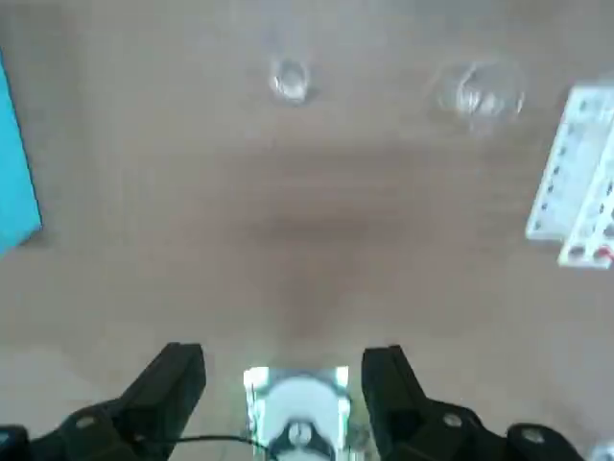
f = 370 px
> At what distance from the camera does point column 510, row 70 appear?
0.490 m
> Which is at a greater distance from the camera, point column 440, row 115 or point column 467, row 399?
point column 467, row 399
> So is the graduated cylinder at pixel column 288, row 78 further from the camera than 1 m, would you say? True or false?
false
> Need depth of point column 334, row 187 from the camera.
0.556 m
> How much distance lies between point column 334, row 187 and the graduated cylinder at pixel column 288, row 78, point to point?
0.165 m
